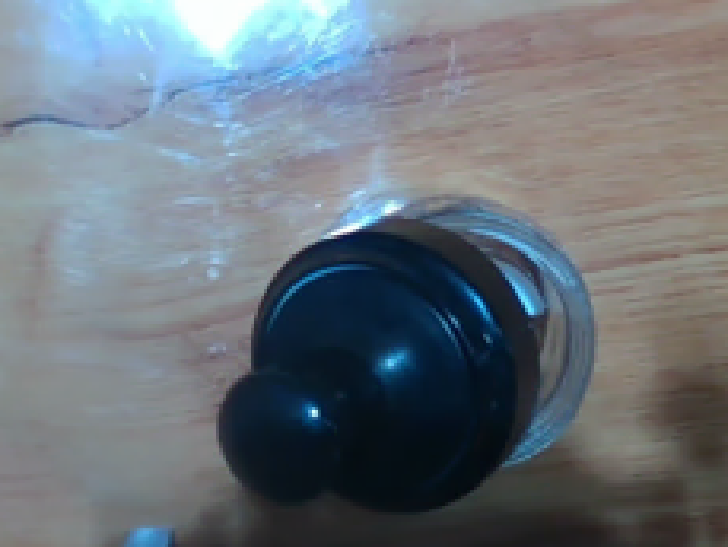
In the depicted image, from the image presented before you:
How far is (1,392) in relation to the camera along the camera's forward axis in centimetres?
42.4

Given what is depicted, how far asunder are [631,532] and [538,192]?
0.346ft

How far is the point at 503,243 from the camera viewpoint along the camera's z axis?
1.077 feet

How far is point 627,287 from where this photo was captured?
43.8 cm

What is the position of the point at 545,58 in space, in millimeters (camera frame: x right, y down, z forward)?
(54, -64, 430)

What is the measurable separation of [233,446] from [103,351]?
0.15 m

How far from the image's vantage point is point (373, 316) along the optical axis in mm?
305

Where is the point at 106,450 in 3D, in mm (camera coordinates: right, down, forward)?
(-77, 53, 428)

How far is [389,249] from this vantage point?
1.017 feet

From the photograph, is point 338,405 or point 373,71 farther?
point 373,71

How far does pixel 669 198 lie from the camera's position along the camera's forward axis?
0.44 meters

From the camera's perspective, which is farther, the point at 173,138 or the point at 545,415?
the point at 173,138

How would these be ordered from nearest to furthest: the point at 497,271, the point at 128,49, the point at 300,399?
the point at 300,399 → the point at 497,271 → the point at 128,49

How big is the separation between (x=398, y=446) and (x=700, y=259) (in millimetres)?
170

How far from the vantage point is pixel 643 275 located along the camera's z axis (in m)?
0.44

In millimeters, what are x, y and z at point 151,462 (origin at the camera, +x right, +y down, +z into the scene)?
(-64, 57, 429)

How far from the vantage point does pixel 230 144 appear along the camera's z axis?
0.42 m

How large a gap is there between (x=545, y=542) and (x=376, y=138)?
0.430ft

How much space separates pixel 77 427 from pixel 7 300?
0.04 metres

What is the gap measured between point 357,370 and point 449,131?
147 mm

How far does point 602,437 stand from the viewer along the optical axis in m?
0.44

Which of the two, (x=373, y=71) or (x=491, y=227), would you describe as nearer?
(x=491, y=227)

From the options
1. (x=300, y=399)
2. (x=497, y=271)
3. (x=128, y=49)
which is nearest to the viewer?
(x=300, y=399)
